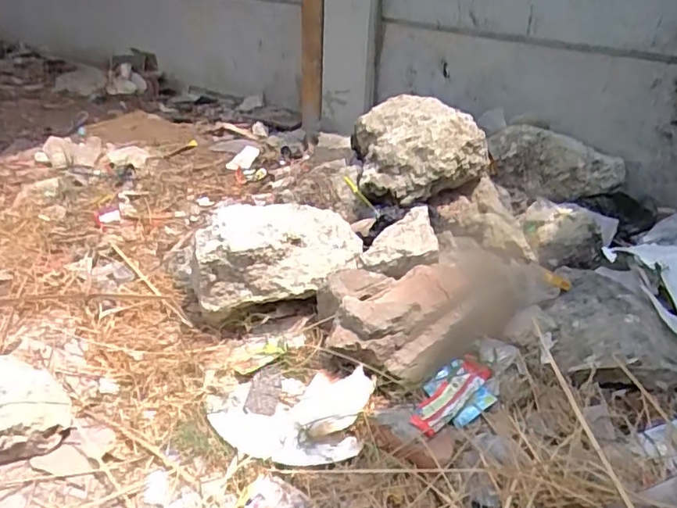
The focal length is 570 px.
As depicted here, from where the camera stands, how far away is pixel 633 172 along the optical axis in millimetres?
1483

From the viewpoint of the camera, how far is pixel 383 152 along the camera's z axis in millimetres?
1414

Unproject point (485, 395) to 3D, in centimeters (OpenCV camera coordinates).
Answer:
(25.8, 24.8, 100.6)

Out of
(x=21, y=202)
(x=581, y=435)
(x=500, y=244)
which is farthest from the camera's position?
(x=21, y=202)

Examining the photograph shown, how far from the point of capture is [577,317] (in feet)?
3.657

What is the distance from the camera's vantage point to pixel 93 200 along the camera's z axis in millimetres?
1565

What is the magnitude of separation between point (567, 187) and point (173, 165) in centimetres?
116.9

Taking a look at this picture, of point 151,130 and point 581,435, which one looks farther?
point 151,130

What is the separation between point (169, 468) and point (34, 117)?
60.76 inches

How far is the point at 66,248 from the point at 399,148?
842mm

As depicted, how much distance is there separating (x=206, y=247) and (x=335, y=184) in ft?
1.547

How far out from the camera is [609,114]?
4.918 feet

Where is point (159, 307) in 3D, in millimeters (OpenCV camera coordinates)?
(-388, 116, 1237)

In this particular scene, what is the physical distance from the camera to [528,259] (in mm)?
1254

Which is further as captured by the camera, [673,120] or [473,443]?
[673,120]

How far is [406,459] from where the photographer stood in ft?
2.954

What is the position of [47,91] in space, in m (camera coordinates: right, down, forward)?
(-1.117, -0.622, 2.193)

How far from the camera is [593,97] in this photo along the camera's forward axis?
151.3cm

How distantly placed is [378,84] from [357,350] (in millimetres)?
1117

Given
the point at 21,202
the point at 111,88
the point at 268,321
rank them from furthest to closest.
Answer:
the point at 111,88
the point at 21,202
the point at 268,321

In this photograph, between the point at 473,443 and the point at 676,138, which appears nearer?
the point at 473,443

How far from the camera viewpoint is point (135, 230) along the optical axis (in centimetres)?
147.1

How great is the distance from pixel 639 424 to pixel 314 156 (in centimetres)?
115.0
